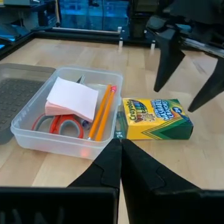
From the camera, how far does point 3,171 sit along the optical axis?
23.6 cm

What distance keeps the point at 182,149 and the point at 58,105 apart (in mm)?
191

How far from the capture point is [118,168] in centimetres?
7.2

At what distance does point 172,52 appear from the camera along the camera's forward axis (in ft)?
0.987

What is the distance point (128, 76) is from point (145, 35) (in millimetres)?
289

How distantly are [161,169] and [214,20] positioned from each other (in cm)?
23.9

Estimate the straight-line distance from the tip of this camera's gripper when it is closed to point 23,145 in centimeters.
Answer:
19.6

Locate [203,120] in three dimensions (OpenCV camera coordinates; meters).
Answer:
(0.159, 0.015, 0.357)

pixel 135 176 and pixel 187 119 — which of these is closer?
pixel 135 176

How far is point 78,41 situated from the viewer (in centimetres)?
71.4

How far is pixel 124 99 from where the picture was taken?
13.66 inches

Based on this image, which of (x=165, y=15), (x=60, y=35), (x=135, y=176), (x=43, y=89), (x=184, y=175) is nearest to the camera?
(x=135, y=176)

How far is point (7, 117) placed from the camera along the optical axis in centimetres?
32.3

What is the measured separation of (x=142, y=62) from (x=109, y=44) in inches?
7.50

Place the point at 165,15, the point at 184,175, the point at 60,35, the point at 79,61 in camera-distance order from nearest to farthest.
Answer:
the point at 184,175, the point at 165,15, the point at 79,61, the point at 60,35

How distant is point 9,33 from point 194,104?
128.82 inches

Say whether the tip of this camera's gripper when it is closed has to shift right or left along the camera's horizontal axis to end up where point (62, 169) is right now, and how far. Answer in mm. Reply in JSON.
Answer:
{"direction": "left", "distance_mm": 66}

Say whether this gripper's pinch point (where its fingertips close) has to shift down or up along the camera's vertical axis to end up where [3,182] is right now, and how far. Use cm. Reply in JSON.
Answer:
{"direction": "down", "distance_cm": 6.1}

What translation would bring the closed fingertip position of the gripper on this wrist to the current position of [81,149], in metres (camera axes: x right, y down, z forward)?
(-0.043, 0.027, 0.141)

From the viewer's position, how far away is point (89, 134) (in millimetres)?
288

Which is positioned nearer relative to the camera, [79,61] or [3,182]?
[3,182]

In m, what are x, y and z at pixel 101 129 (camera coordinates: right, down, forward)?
(-0.016, 0.026, 0.297)

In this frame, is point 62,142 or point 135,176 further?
point 62,142

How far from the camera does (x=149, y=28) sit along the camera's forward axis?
0.311 m

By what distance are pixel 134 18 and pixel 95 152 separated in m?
0.533

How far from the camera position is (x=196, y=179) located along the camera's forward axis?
249mm

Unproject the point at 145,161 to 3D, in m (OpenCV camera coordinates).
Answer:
(0.013, 0.019, 0.076)
